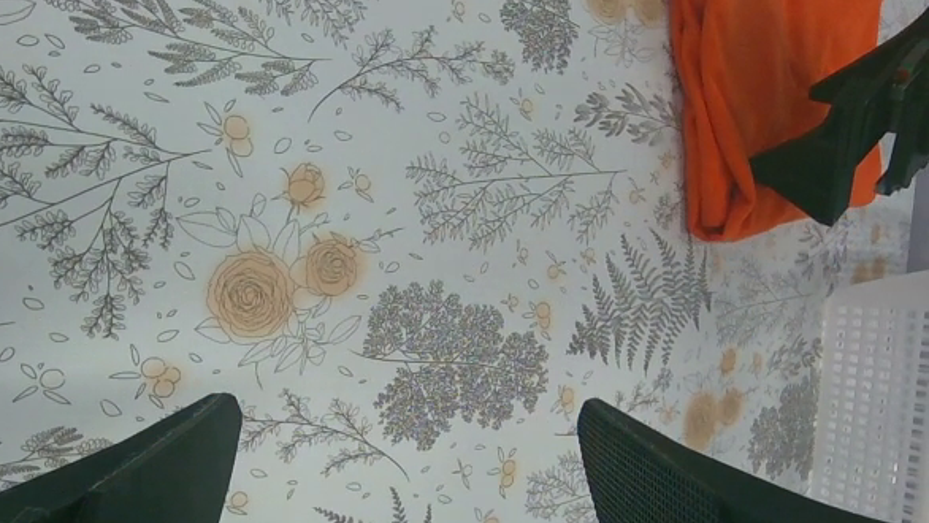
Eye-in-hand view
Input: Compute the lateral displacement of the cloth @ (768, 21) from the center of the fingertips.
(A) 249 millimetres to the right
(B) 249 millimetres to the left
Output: A
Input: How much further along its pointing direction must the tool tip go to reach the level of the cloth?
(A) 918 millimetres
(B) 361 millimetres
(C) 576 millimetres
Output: B
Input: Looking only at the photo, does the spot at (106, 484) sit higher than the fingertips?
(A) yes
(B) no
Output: B
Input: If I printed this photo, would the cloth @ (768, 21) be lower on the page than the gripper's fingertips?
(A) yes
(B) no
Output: B
